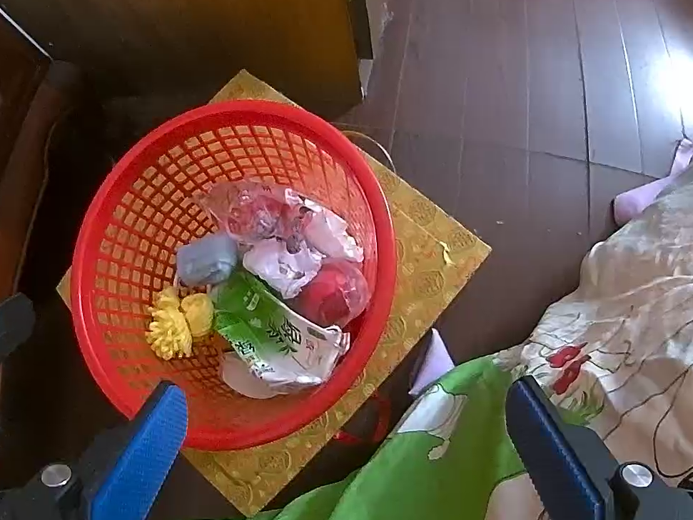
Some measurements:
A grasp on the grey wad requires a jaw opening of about 39 millimeters.
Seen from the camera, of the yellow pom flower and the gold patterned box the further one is the gold patterned box.
